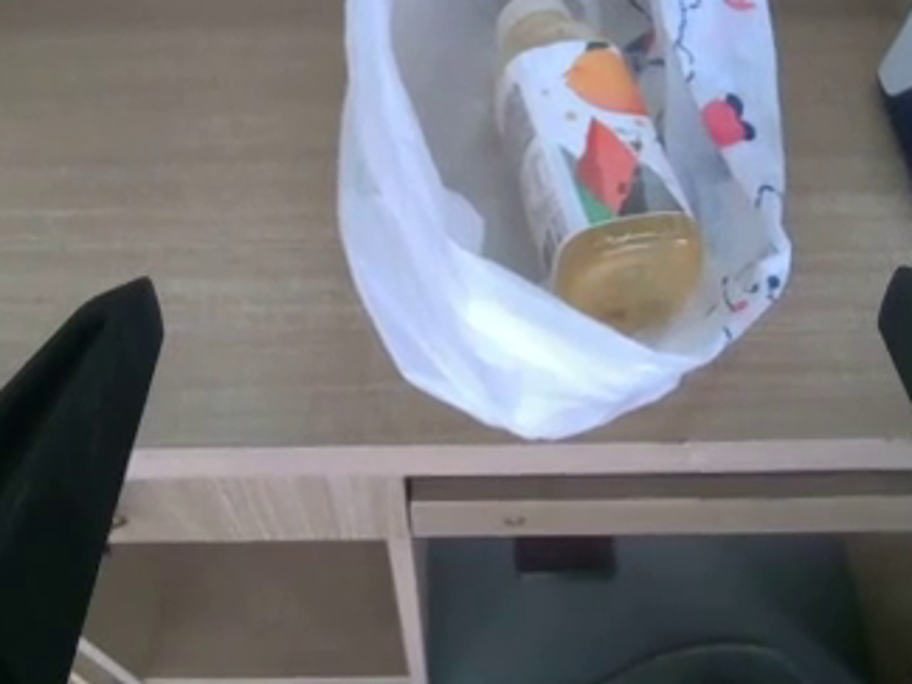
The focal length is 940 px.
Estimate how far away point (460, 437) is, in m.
0.39
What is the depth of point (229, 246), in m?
0.45
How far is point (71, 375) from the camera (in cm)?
10.4
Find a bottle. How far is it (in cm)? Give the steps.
Location: (615, 232)
Edge pixels: (524, 190), (654, 134)
Size in the image = sqrt((654 - 524)^2 + (190 - 134)^2) = 142 px
Actual size: about 6.0 cm
Distance from the camera = focal length * actual size / size in the image = 940 * 6.0 / 142 = 39.7 cm
